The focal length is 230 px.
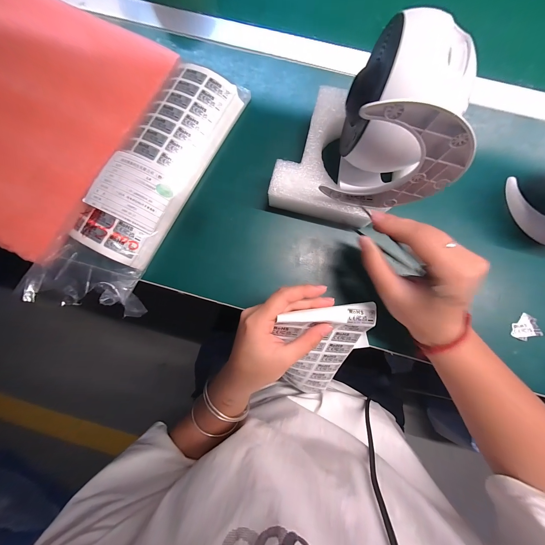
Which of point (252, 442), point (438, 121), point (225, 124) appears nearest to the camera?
point (438, 121)

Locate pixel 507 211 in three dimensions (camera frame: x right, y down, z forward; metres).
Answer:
(0.297, -0.077, 0.292)

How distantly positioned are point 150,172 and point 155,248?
0.088 m

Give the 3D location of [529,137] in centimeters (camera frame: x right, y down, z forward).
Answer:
(33.6, -17.6, 30.2)

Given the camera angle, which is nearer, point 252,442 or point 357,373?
point 252,442

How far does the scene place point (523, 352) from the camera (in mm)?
271

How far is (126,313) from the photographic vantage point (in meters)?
0.265

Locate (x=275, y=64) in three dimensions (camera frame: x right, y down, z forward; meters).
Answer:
(0.004, -0.287, 0.318)

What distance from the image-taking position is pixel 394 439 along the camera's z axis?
0.949 ft

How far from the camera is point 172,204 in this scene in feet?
0.927

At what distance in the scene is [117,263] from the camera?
0.267m

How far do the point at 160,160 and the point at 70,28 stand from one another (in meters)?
0.275

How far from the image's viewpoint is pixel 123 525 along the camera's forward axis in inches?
7.36

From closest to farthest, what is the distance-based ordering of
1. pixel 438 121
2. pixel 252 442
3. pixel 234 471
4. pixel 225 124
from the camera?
pixel 438 121 < pixel 234 471 < pixel 252 442 < pixel 225 124

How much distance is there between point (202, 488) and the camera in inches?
8.00

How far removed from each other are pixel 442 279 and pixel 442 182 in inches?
3.65

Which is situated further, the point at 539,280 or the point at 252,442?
the point at 539,280

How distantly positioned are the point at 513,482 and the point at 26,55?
75.0cm

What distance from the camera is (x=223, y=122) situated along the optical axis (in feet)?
0.980

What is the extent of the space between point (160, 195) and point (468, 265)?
310 mm

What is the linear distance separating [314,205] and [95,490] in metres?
0.377

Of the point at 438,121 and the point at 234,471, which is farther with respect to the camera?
the point at 234,471

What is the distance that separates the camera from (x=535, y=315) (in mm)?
272
